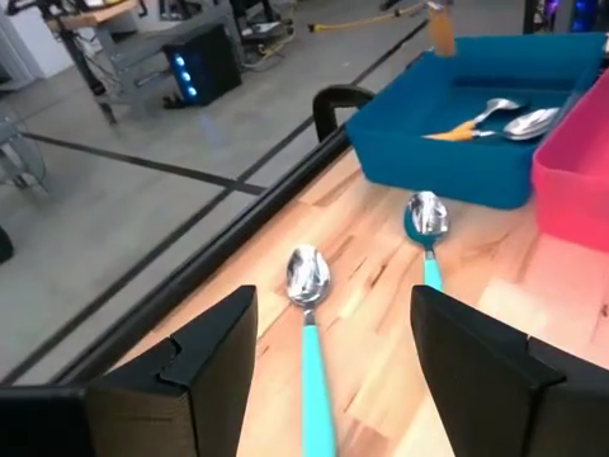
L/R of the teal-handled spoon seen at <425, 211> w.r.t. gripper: right
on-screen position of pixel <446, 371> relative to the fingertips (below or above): below
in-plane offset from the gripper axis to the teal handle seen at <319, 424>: 0.3 centimeters right, 13.9 centimeters down
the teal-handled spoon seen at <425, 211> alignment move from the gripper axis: 10.3 centimeters right, 5.1 centimeters down
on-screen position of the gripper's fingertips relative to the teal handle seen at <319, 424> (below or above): above
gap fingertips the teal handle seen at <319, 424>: 17.0 centimeters
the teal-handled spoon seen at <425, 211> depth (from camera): 36.3 centimeters
